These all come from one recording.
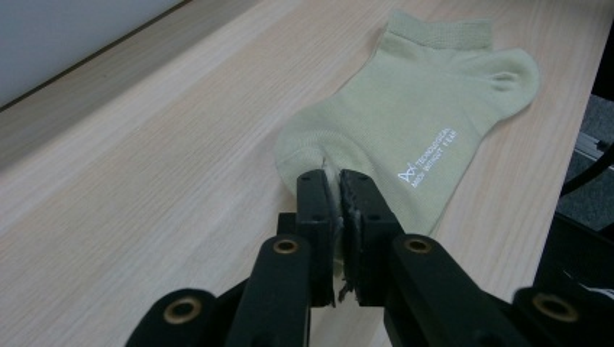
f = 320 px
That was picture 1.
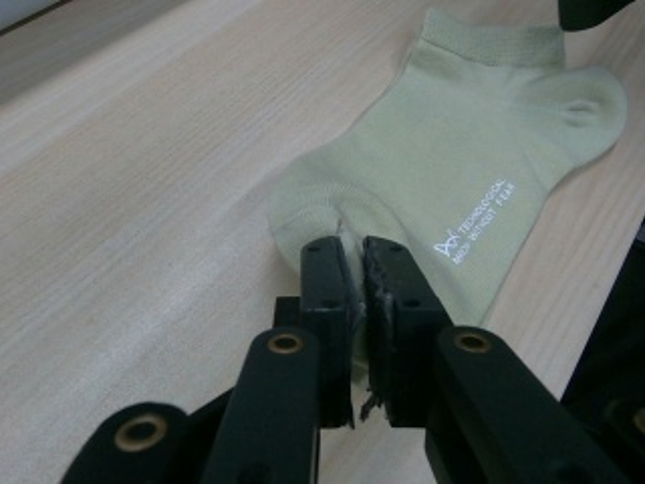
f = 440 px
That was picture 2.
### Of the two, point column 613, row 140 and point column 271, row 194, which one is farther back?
Point column 613, row 140.

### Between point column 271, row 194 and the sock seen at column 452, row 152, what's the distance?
7.5cm.

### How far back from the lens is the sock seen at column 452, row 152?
17.6cm.

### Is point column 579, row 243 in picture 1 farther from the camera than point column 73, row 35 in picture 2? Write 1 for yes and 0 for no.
1

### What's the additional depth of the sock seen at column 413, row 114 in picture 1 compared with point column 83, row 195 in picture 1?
3.6cm.

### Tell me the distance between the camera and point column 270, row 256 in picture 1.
6.6cm.

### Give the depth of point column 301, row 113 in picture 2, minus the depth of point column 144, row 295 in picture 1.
5.9cm.

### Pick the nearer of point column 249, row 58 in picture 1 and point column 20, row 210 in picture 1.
Point column 20, row 210 in picture 1.

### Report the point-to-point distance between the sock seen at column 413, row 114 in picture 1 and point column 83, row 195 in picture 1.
16.5cm.

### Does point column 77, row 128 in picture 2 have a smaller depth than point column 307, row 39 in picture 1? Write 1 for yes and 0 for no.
1

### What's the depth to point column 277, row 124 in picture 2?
17.5cm.

